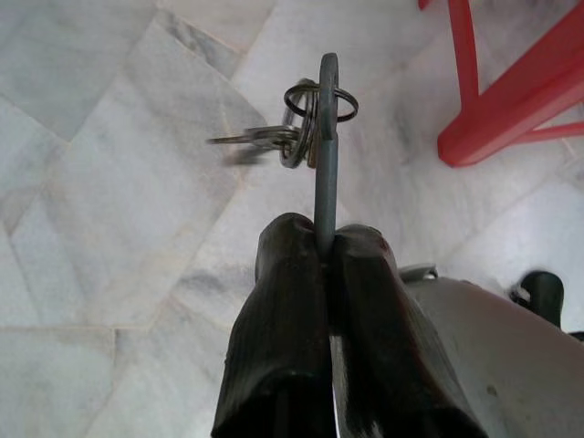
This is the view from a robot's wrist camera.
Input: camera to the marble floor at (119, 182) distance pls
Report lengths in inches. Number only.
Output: 28.1
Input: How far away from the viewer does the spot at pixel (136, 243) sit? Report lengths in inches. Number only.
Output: 27.6
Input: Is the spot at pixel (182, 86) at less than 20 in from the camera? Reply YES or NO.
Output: NO.
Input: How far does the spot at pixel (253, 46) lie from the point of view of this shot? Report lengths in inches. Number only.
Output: 27.3
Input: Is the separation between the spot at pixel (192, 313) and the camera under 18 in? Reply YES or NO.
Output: NO.
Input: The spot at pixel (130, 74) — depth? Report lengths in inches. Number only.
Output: 28.5
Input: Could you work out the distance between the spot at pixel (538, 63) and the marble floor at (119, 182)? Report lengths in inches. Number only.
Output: 26.9
